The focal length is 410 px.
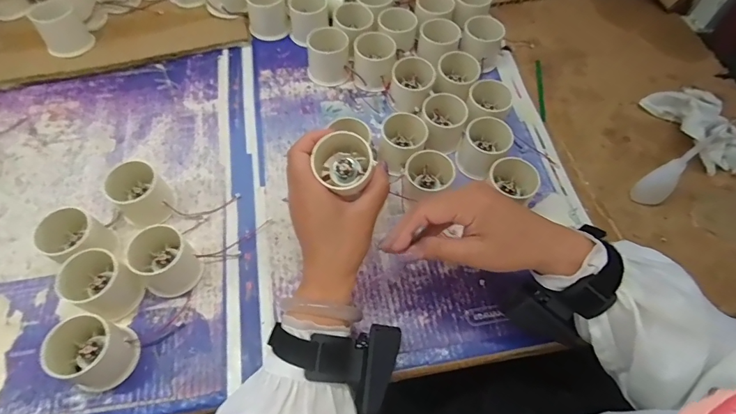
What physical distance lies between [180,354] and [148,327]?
42 mm

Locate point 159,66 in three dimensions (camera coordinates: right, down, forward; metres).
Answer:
(-0.280, -0.189, 0.558)

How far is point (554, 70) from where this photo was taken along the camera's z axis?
1.889 ft

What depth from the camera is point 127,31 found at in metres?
0.589

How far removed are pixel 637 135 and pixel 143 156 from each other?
60.1 centimetres

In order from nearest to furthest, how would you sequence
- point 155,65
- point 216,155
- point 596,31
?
1. point 216,155
2. point 155,65
3. point 596,31

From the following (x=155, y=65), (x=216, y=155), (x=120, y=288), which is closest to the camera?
(x=120, y=288)

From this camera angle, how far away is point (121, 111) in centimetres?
52.1

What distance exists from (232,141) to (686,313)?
473 millimetres

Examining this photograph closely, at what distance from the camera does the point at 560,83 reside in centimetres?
56.2

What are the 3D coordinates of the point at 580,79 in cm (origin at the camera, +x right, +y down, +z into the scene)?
(28.9, -17.4, 56.4)

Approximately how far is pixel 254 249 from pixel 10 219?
26.7 cm

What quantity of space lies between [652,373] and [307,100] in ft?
1.477

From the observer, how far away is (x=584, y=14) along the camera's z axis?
0.636 meters

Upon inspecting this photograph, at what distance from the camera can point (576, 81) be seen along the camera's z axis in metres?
0.562

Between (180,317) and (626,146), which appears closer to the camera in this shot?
(180,317)

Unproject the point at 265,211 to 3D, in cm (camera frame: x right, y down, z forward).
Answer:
(-11.3, 0.5, 45.5)

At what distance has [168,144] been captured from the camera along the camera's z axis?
492 mm

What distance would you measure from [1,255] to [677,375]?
0.631 metres

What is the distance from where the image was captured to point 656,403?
0.340 meters

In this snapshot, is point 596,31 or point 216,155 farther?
point 596,31

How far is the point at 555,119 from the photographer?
532mm

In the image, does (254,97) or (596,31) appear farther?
(596,31)
